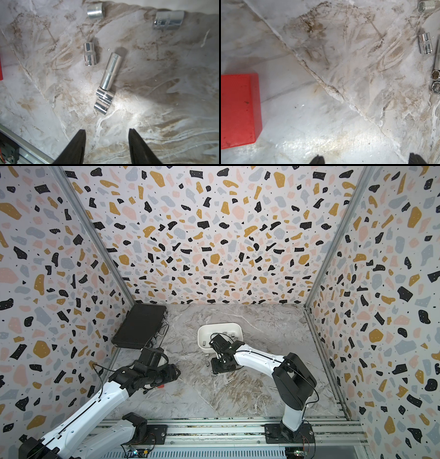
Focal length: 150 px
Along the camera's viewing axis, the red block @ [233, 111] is 6.0 inches out.
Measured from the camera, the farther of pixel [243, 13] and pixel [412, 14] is pixel [412, 14].
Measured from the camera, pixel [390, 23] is 7.7 inches away.
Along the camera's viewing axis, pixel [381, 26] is 7.7 inches out.
